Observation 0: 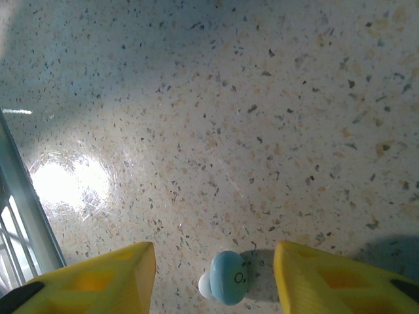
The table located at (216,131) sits 0.114 m from the camera.
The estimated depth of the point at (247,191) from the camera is 0.108 m.
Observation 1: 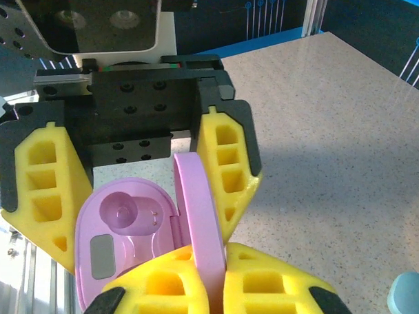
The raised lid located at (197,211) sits 0.077 m from the camera.
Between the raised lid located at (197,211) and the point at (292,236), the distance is 0.348 m.
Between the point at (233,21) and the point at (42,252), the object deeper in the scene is the point at (233,21).
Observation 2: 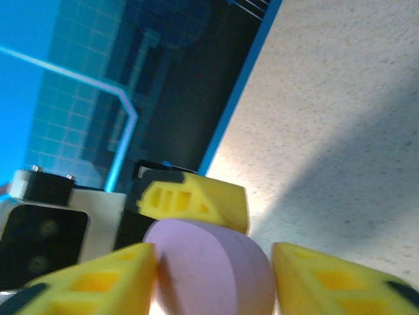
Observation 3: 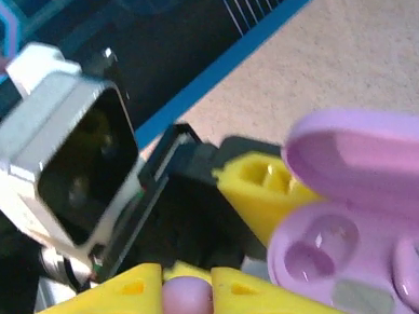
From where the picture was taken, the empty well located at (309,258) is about 0.136 m away.
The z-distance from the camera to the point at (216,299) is 0.076 m.
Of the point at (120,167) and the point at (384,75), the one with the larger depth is the point at (384,75).
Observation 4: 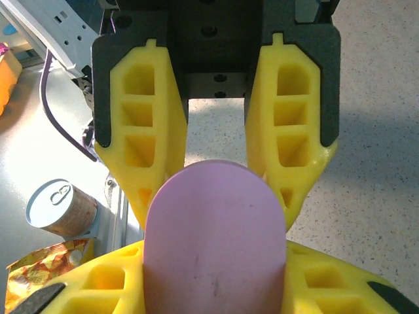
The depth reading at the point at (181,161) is 0.115 m.
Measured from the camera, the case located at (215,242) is 0.069 m away.
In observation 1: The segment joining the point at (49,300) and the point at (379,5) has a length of 0.848 m.
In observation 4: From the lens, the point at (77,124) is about 0.544 m away.
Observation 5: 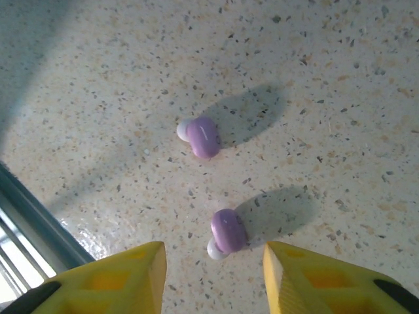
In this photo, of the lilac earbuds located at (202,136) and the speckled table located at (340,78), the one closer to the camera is the speckled table.
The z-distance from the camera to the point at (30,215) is 0.236 m.
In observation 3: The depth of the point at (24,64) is 0.149 m.
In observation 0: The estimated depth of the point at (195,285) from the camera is 0.127 m.
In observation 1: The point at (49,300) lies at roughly 0.354 m from the camera.
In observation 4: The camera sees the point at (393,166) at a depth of 0.358 m.
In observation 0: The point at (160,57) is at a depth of 0.128 m.
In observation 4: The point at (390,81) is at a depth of 0.436 m.
